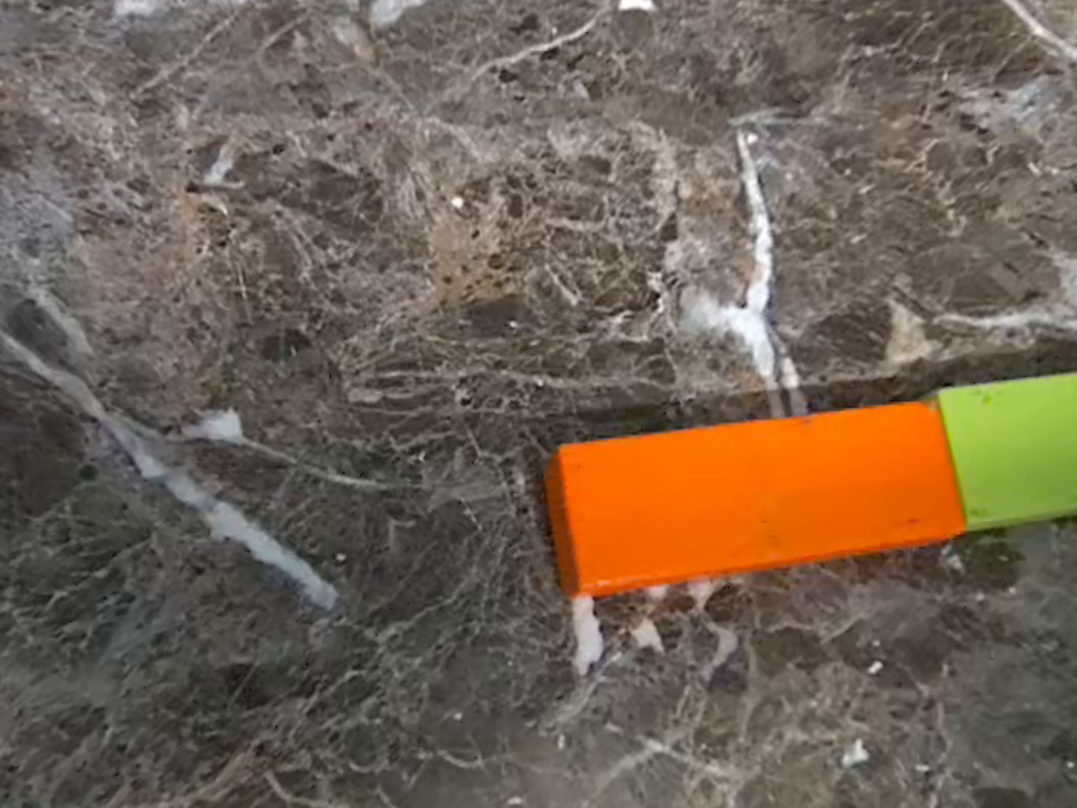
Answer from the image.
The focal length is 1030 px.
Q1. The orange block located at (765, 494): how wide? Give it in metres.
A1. About 0.029 m

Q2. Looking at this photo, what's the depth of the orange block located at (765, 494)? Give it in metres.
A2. About 0.218 m

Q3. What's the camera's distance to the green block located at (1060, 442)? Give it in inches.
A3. About 9.2 in

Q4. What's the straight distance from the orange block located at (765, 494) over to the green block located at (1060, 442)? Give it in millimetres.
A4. About 73 mm

